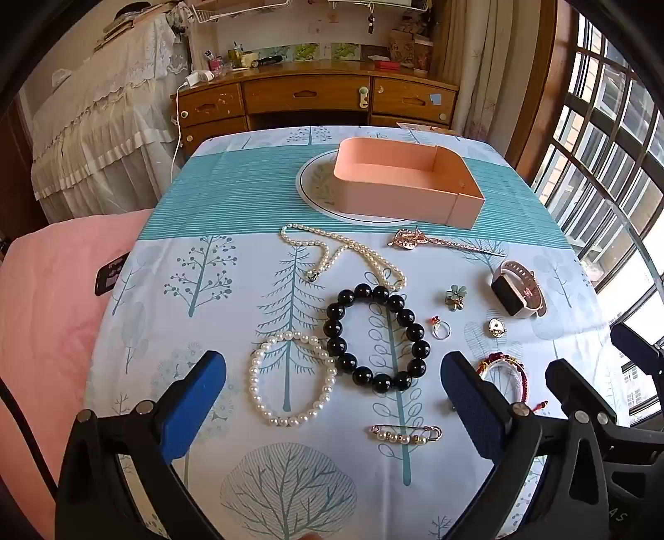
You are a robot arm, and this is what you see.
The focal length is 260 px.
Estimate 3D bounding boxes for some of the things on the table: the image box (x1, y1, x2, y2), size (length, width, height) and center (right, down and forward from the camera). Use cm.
1. green flower brooch: [445, 285, 467, 311], [2.5, 1.9, 1.5], [11.6, 2.2, 22.0] cm

